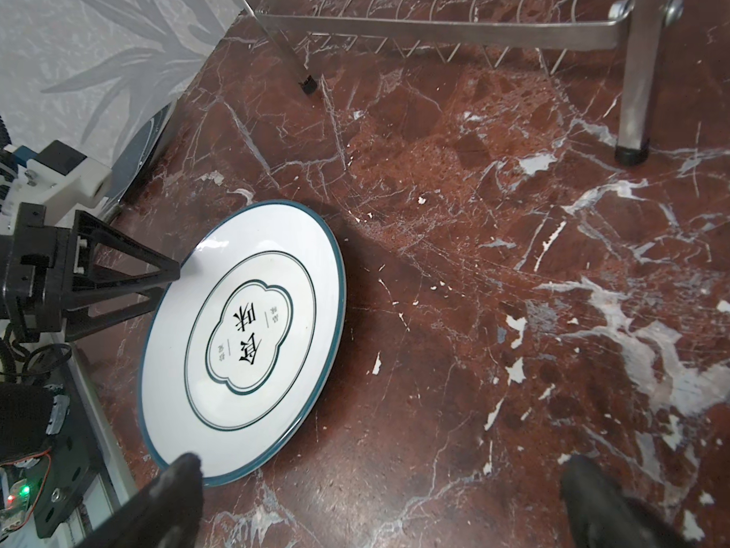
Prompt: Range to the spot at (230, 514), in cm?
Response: Around 24.4 centimeters

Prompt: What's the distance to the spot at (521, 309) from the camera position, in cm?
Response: Around 20.0 centimeters

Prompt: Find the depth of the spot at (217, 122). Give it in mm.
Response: Around 465 millimeters

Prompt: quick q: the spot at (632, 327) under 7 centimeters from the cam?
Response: No

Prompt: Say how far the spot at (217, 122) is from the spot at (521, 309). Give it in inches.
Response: Around 17.0 inches

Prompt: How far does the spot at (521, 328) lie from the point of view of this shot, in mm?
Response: Around 197 millimeters

